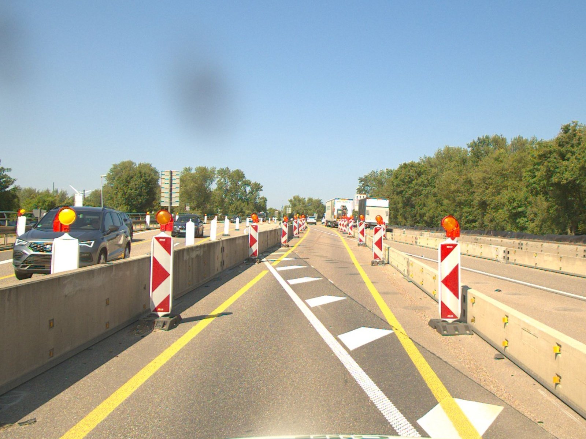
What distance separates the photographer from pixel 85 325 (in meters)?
6.62

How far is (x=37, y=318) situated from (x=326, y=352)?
305 cm

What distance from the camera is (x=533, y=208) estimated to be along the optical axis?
51.0m

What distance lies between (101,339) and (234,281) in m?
7.03

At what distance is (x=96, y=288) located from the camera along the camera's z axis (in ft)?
22.7

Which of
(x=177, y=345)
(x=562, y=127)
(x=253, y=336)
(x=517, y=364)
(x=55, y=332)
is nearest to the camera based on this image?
(x=55, y=332)

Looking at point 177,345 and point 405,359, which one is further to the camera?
point 177,345

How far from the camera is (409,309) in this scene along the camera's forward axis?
1006 centimetres

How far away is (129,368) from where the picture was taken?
5.91 m

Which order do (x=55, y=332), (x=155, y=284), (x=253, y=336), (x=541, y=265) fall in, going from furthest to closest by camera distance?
1. (x=541, y=265)
2. (x=155, y=284)
3. (x=253, y=336)
4. (x=55, y=332)

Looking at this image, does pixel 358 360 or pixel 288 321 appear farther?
pixel 288 321

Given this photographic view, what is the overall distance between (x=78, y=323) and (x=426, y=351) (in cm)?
415

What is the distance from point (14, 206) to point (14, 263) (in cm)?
2209

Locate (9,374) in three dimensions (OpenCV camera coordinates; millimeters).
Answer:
(-2387, 1244, 5066)

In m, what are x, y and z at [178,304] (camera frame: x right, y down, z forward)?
(-1.95, 1.39, 10.12)

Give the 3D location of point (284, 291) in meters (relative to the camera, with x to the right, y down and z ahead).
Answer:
(-0.18, 1.42, 12.19)

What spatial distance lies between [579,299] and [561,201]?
35181 mm

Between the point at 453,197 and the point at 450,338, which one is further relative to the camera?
the point at 453,197

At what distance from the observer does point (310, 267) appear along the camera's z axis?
18354mm

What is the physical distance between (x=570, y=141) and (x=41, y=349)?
4408cm

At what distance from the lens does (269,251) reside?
2634 cm

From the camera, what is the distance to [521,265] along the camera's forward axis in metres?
19.7

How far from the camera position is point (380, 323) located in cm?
889
